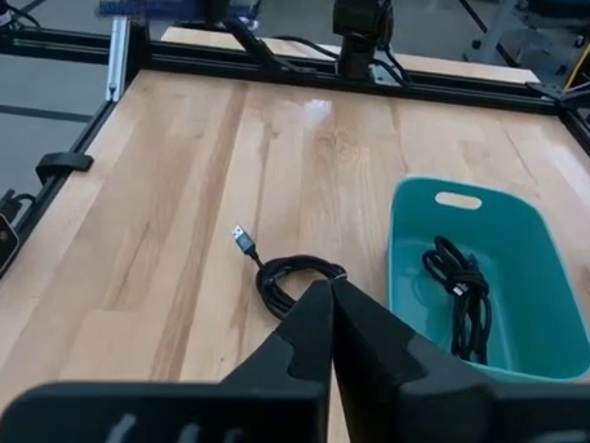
Which of the point at column 431, row 14 or the point at column 116, row 140 is the shorter distance from the camera?
Answer: the point at column 116, row 140
I want the one farther from the camera, the point at column 141, row 49 or the point at column 355, row 402.
Answer: the point at column 141, row 49
In terms of depth, which comes first from the camera: the point at column 340, row 419 or the point at column 515, row 91?
Answer: the point at column 340, row 419
How far is the point at column 529, row 308 away from the point at column 116, row 140?
Answer: 0.510 m
distance camera the point at column 529, row 308
Answer: 0.383 m
Estimate how far the point at column 355, row 402 lies from the point at column 141, row 49 in the physical scene.
Answer: 0.717 m
I want to know how far the point at column 340, row 419 is from the point at column 431, row 14.
Answer: 3.970 m
